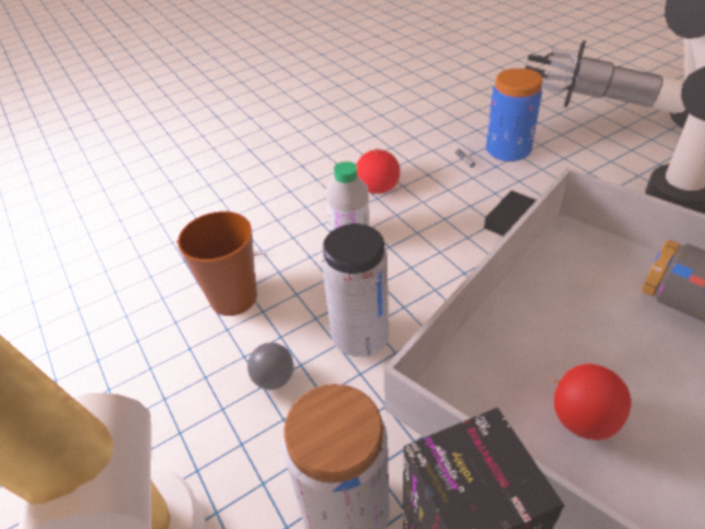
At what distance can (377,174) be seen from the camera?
2.655 feet

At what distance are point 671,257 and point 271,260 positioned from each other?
0.481 m

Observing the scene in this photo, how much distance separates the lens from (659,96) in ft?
2.870

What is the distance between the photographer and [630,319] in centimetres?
65.8

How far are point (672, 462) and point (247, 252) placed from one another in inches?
18.58

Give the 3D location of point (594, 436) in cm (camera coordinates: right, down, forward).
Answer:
(22.1, 15.7, 52.8)

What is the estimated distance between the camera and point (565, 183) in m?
0.755

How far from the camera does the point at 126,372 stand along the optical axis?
0.648 meters

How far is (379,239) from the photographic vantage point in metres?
0.562

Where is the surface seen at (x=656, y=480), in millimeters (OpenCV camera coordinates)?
(276, 196, 530)

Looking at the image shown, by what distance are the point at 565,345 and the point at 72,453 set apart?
500mm

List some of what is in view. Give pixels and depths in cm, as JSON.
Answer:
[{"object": "box", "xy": [473, 513], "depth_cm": 31.3}, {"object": "cup", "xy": [225, 273], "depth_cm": 63.4}, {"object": "jar", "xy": [356, 288], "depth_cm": 55.8}]

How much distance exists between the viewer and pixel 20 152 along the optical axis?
3.287 feet

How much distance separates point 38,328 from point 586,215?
72.9 centimetres

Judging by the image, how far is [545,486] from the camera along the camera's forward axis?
321mm
